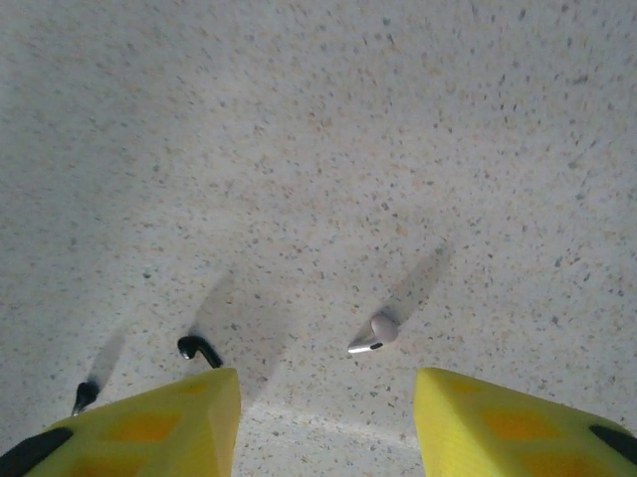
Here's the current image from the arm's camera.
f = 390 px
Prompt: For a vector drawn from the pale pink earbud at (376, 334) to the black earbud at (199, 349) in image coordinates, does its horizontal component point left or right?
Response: left

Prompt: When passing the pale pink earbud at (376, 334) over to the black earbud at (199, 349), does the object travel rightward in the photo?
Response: no

